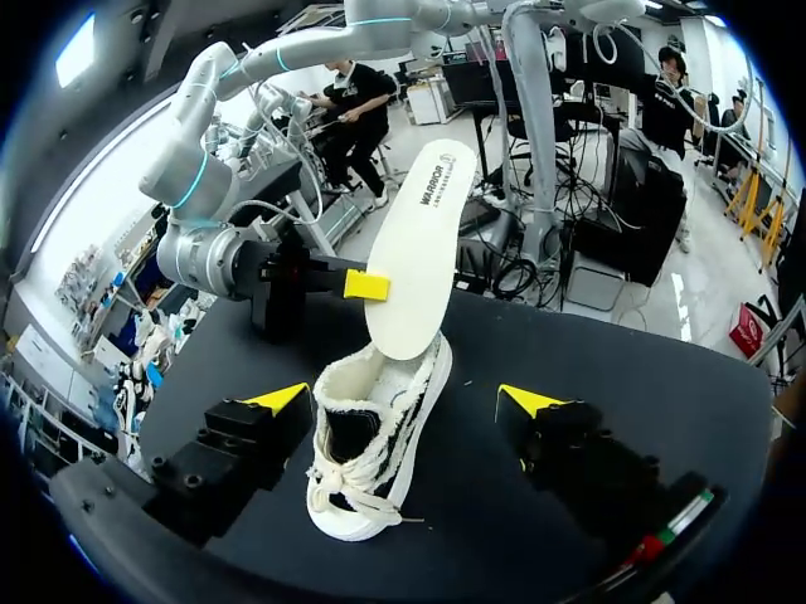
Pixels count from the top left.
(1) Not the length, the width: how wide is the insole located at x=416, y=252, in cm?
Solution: Close to 7.9 cm.
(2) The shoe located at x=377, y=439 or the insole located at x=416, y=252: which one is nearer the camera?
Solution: The shoe is in front.
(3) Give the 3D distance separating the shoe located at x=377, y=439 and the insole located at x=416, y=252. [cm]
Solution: Close to 16.5 cm.
